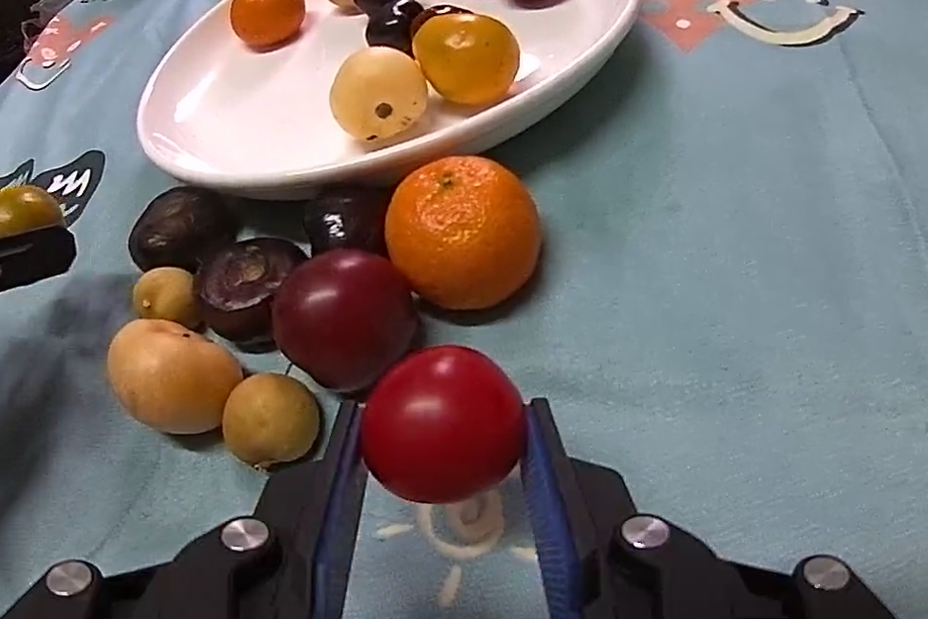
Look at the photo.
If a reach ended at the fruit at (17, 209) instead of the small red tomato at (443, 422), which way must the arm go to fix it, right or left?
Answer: right
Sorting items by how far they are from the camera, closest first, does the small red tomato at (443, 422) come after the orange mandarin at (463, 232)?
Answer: no
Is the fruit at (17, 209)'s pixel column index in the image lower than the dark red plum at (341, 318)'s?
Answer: yes
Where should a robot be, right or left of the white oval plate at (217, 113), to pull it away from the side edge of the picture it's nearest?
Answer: right
